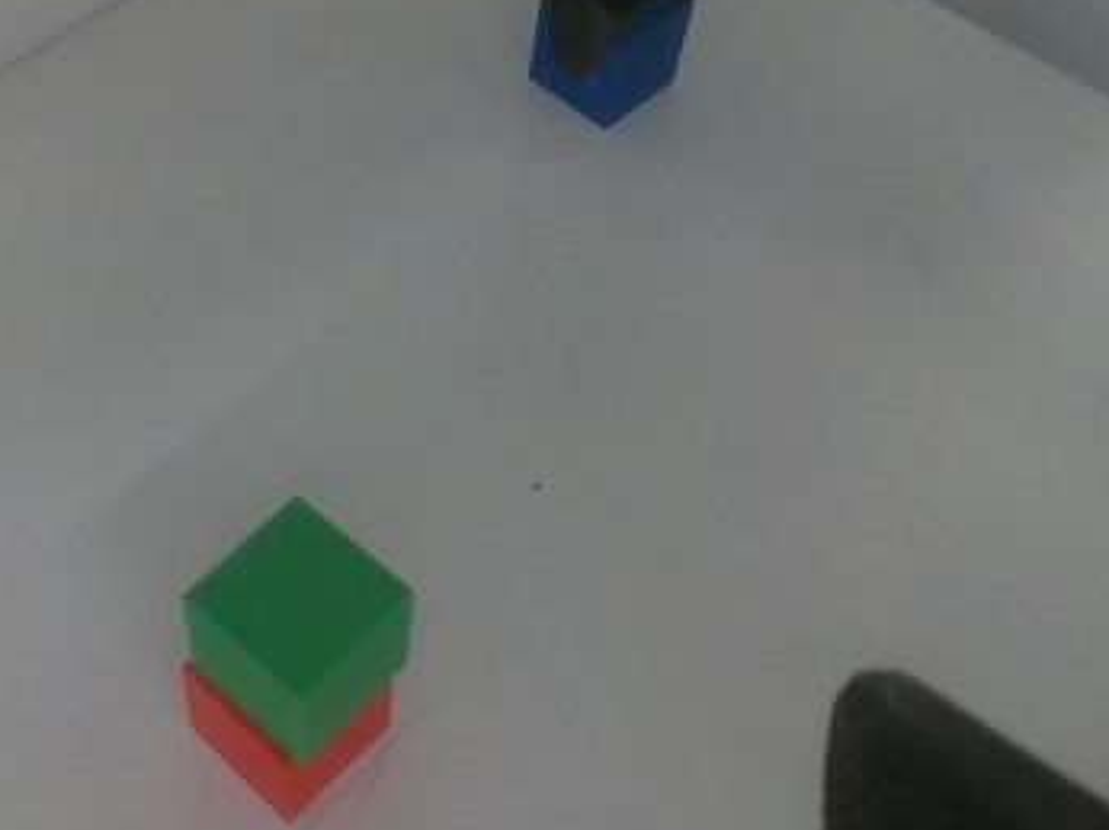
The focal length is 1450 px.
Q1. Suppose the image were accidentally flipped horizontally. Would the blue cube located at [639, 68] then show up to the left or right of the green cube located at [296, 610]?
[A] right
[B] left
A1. [B]

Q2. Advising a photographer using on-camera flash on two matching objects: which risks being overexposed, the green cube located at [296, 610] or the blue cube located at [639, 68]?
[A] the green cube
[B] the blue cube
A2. [A]

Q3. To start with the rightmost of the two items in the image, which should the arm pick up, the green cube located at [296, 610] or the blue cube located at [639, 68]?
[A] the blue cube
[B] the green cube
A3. [A]

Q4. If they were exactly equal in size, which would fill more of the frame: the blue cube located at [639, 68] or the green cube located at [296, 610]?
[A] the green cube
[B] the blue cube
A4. [A]

